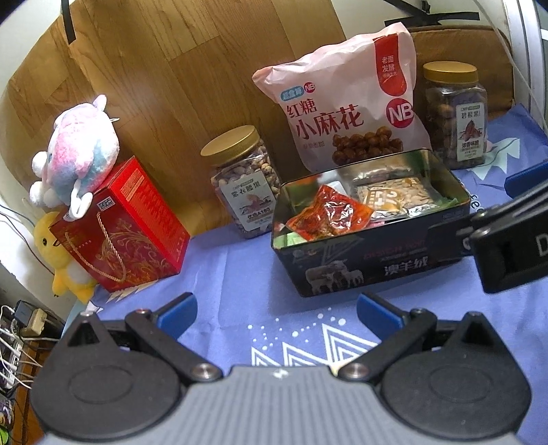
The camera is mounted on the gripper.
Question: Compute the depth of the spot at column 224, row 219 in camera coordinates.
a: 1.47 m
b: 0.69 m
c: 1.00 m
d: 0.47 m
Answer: d

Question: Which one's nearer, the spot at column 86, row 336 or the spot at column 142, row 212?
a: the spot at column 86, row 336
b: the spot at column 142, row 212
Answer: a

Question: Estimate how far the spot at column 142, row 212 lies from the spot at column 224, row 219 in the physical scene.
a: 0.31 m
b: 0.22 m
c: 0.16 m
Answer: c

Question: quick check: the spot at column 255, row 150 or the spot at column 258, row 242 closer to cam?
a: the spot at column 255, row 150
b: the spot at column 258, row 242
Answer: a

